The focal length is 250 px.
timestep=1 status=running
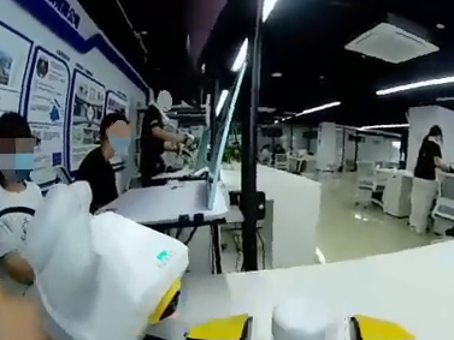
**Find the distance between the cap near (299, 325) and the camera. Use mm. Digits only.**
90

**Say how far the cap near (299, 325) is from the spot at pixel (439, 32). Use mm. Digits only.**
3457

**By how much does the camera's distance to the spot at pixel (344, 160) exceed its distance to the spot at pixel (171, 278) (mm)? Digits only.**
4542

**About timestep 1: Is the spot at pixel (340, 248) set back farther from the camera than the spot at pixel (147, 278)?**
yep

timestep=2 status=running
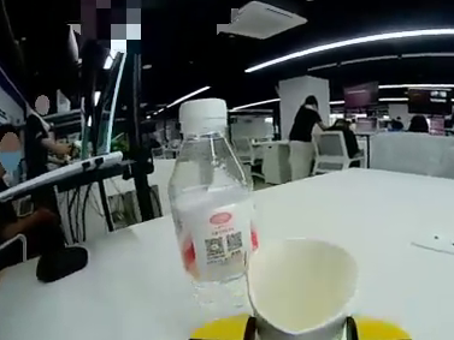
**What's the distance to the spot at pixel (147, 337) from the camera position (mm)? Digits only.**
179

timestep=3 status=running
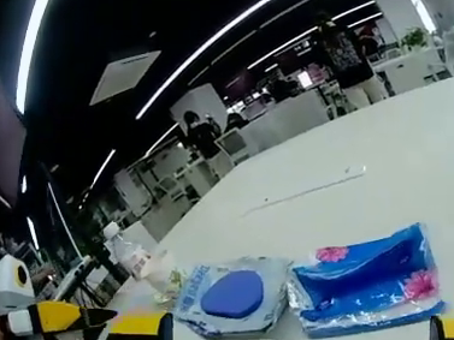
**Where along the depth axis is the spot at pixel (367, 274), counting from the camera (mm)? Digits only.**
178

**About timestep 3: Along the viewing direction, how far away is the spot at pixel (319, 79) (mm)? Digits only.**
3089

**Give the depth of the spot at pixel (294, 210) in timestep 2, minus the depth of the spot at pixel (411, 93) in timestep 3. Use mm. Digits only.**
-225

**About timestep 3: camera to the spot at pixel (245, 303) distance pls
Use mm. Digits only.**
269

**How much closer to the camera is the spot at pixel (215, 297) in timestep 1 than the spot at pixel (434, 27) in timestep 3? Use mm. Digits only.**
2745

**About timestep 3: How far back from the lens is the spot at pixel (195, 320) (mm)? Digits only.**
301

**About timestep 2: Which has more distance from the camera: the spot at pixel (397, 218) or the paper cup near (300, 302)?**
spot at pixel (397, 218)

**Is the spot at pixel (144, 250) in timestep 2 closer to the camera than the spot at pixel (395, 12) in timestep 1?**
yep

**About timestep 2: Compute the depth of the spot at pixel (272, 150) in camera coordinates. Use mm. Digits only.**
4066

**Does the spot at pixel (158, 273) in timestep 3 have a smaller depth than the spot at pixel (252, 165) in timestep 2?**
yep

